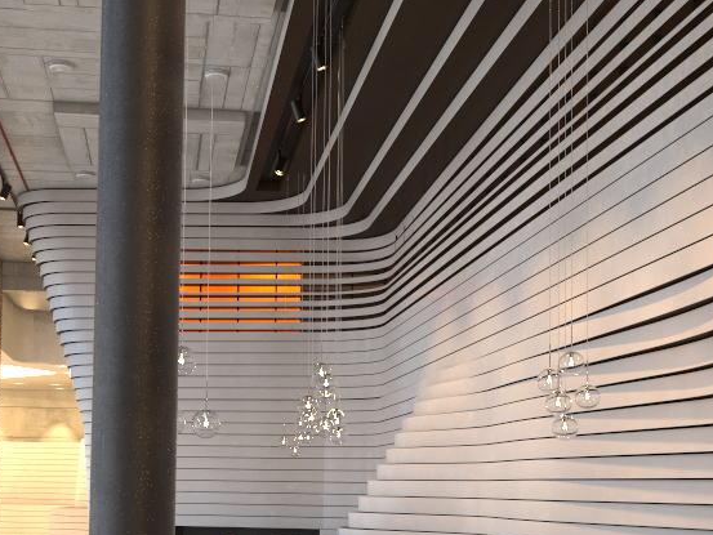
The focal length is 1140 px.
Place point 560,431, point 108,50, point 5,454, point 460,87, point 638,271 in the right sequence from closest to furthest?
point 108,50, point 560,431, point 638,271, point 460,87, point 5,454

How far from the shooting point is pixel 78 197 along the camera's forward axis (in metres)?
17.8

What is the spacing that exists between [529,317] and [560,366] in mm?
2713

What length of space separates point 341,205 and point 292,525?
16.1 ft

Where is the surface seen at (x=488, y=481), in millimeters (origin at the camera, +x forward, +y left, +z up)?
(11189, -1306, -2113)

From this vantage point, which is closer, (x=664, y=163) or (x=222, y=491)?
(x=664, y=163)

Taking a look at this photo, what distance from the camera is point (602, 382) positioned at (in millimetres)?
8889

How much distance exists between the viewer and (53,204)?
58.4ft

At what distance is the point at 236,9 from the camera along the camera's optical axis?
11100mm

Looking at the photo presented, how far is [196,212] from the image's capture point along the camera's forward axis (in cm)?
1782

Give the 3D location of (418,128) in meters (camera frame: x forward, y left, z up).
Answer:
(13.24, -0.68, 1.54)

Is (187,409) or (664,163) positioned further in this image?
(187,409)

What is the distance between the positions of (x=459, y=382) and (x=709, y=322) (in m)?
5.09

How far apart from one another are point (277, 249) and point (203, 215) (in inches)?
50.1

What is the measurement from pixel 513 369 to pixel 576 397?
2856 mm

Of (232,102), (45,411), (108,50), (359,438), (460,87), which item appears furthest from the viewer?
(45,411)

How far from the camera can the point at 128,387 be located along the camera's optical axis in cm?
478

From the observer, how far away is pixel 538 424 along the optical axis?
996cm

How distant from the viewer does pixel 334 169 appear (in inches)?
610

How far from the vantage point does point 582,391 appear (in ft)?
25.3

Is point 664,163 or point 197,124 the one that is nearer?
point 664,163

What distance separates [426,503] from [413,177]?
449 cm

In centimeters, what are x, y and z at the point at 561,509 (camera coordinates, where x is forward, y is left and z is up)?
(955, -173, -204)
